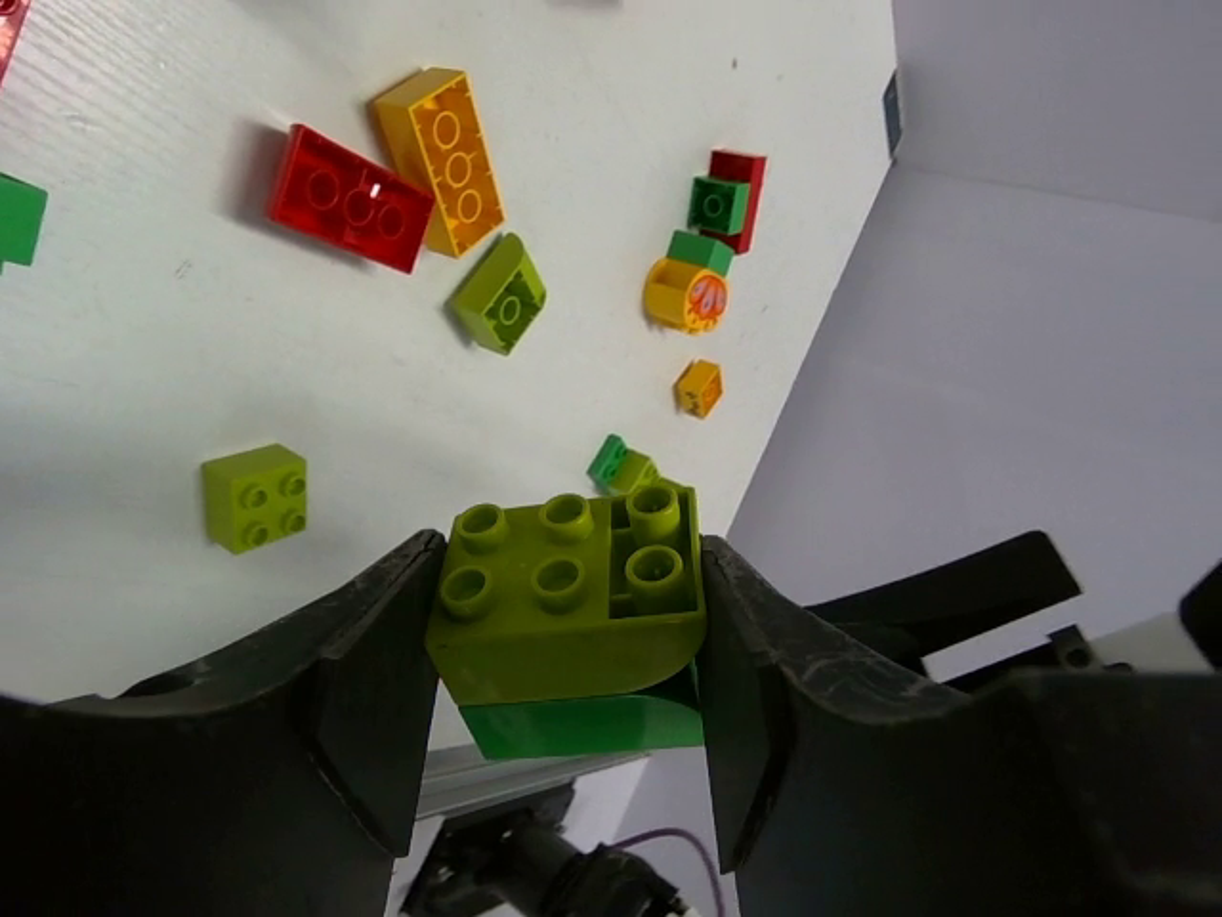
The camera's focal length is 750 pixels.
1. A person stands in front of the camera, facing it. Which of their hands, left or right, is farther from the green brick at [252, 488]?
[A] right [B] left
[B]
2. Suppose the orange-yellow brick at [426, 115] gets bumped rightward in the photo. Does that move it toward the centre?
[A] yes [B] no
[A]
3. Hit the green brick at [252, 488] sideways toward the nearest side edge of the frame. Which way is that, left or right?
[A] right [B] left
[B]
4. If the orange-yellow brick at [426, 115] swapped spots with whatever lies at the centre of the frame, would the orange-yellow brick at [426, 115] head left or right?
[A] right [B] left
[A]
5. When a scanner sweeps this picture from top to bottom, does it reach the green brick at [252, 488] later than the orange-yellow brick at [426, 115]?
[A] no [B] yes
[B]
